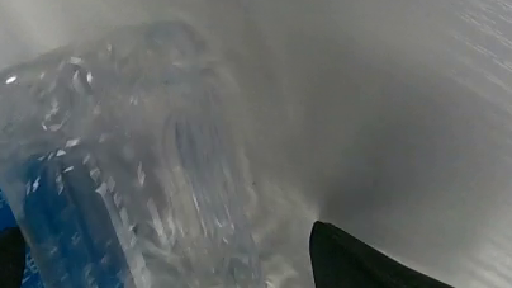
### How deep is the bottle seen at <102, 135> relative to the fingertips, in the gripper's pointing direction? Tell me briefly.
Around 36 mm forward.

### Is the bottle seen at <102, 135> right of the gripper or left of it? Tell me briefly.
Hmm, left.

